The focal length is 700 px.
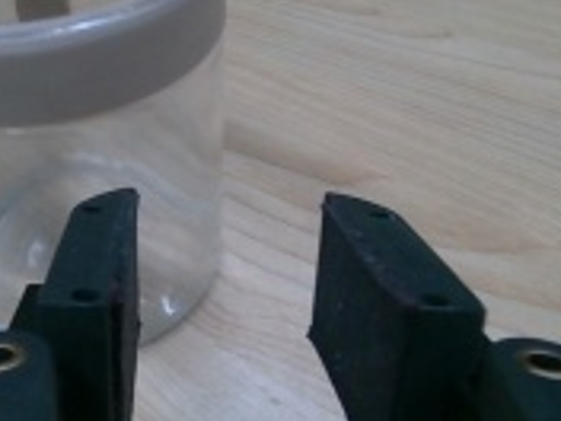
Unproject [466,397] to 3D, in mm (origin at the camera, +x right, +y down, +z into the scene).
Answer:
(20, 20, 79)

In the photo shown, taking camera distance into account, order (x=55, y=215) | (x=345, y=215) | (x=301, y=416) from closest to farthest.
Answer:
(x=345, y=215) → (x=55, y=215) → (x=301, y=416)

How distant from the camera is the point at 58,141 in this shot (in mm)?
127

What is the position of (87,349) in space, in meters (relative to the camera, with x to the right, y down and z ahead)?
(-0.021, 0.015, 0.072)

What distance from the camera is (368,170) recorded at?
234 millimetres

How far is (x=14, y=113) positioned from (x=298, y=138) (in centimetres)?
13.7

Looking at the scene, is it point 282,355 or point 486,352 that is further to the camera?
point 282,355

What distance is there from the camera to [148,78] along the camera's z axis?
4.96 inches

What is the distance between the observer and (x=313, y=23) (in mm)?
301

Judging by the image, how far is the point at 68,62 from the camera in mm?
114

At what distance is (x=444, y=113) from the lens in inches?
10.19

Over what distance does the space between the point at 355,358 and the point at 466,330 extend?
18 millimetres

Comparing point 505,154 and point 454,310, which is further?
point 505,154

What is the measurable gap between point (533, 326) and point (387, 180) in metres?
0.064

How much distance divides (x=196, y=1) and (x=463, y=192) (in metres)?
0.128

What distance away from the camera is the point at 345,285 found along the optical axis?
95 mm

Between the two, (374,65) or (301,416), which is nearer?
(301,416)

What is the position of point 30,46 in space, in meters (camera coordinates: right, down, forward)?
(-0.042, -0.027, 0.111)

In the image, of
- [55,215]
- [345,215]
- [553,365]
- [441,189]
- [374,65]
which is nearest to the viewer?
[553,365]

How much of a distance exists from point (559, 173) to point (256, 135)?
0.098 m

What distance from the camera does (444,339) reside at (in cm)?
7.9

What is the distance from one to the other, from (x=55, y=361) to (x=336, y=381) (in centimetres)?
4.2

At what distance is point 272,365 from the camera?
17.8 centimetres
